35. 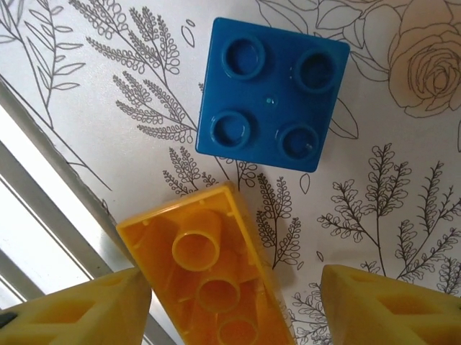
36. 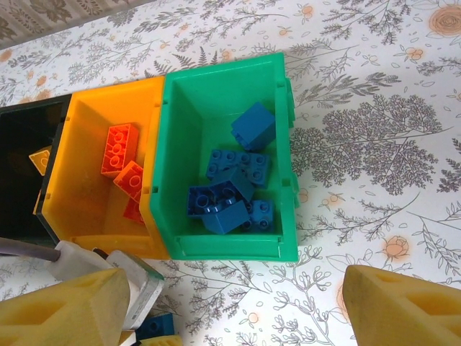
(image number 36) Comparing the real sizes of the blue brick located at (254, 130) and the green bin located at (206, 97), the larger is the green bin.
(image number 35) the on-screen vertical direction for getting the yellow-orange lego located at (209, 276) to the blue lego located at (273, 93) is up
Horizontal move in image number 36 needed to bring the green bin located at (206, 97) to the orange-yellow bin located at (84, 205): left.
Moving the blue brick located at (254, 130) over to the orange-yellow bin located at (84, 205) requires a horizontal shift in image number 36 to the left.
